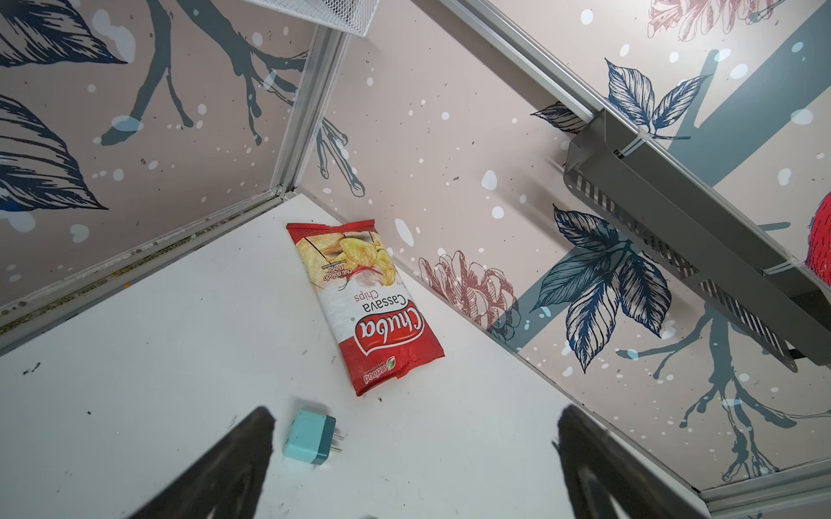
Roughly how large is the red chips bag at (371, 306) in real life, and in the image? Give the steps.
Real span ≈ 26.1 cm
Edges: (338, 226), (401, 376)
Span in pixels = √((401 − 338)² + (376 − 226)²) = 163 px
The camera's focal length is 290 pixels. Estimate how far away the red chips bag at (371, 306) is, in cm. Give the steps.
Depth = focal length × real span ÷ span in pixels = 290 × 26.1 ÷ 163 = 46.4 cm
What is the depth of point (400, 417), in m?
0.41
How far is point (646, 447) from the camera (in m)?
0.70
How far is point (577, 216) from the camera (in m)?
0.53
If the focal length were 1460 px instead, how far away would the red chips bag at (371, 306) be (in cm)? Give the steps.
Depth = focal length × real span ÷ span in pixels = 1460 × 26.1 ÷ 163 = 233.8 cm
